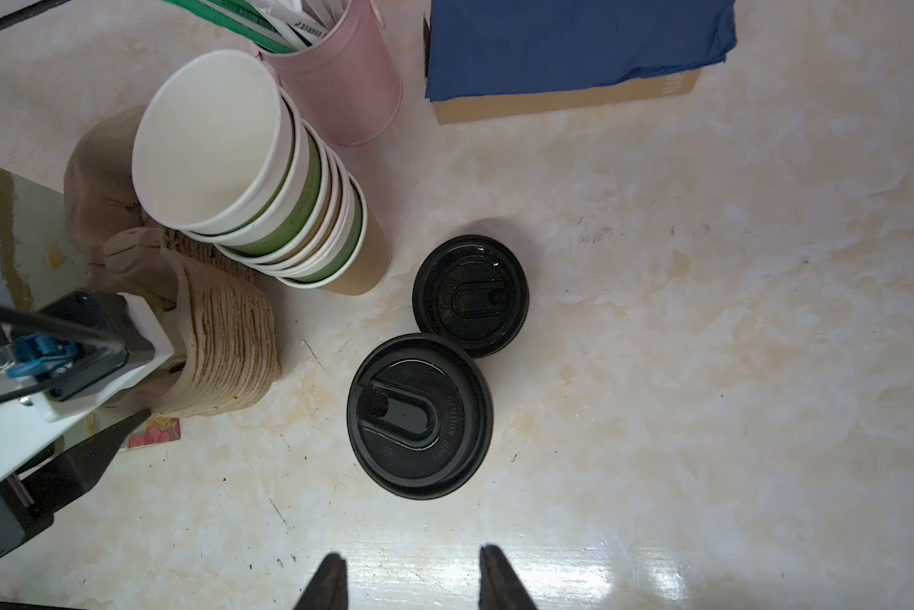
tool tip to the lid seen at (x=420, y=399) (centimetres): 14
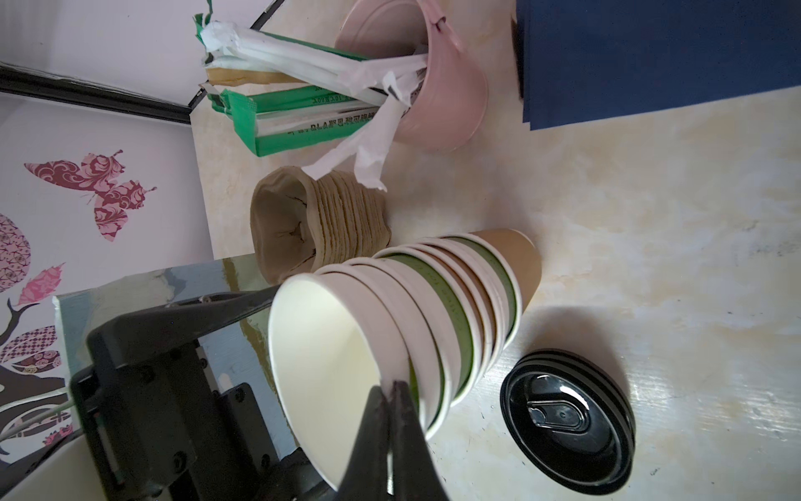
tool tip to the lid seen at (x=568, y=416) (centimetres): 21
